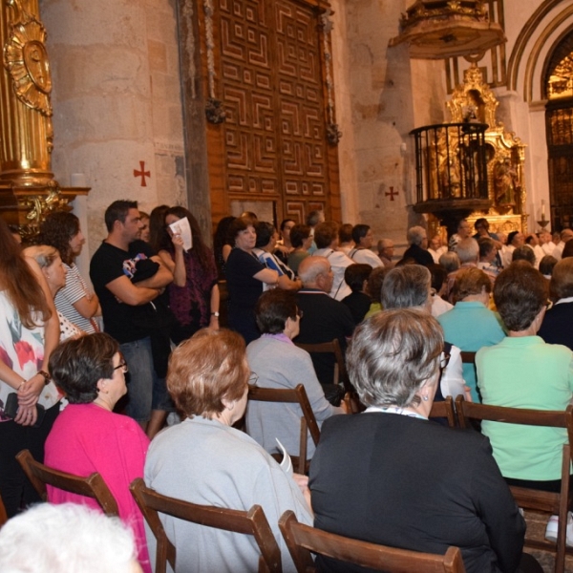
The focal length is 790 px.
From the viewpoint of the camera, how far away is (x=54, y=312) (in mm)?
3498

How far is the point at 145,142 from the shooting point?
7.40 metres

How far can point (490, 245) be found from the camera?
7559 mm

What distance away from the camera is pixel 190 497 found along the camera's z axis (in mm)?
2188

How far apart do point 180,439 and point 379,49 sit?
10.7 meters

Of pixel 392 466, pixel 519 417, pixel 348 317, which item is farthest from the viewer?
pixel 348 317

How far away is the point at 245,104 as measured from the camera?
9.45m

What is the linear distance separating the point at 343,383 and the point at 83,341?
89.4 inches

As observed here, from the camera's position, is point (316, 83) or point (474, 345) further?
point (316, 83)

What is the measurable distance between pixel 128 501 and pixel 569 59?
16249 mm

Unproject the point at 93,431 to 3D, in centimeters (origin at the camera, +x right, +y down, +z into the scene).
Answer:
(-63, 47, 257)

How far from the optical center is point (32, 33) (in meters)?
6.13

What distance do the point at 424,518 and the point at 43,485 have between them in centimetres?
126

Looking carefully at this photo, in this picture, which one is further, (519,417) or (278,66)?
(278,66)

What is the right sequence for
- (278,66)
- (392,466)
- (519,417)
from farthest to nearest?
1. (278,66)
2. (519,417)
3. (392,466)

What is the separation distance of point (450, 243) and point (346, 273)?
461cm

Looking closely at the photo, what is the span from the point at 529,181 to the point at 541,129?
1143mm

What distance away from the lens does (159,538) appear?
2.23m

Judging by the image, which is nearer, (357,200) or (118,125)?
(118,125)

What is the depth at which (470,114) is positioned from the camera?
1367 cm

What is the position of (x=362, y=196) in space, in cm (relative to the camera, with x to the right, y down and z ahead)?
(117, -139, 1227)

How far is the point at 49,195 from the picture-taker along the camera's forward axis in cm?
593

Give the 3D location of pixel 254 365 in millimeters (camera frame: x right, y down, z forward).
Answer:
(-149, 367, 3695)
